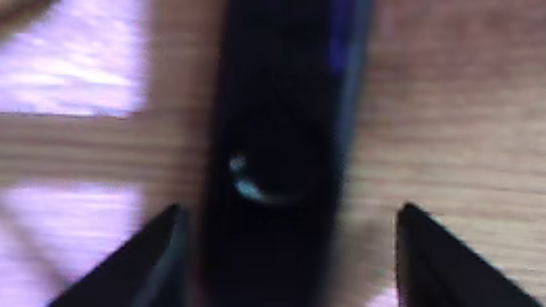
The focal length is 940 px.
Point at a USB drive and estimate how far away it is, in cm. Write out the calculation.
Pixel: (281, 158)
Opposite edges: (209, 158), (345, 176)
Apparent span = √((345 − 209)² + (176 − 158)²) = 137 px
True span ≈ 1.9 cm
Distance = focal length × true span / apparent span = 940 × 1.9 / 137 = 13.0 cm
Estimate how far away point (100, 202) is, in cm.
14.3
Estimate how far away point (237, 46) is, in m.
0.131
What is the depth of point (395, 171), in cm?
13.9
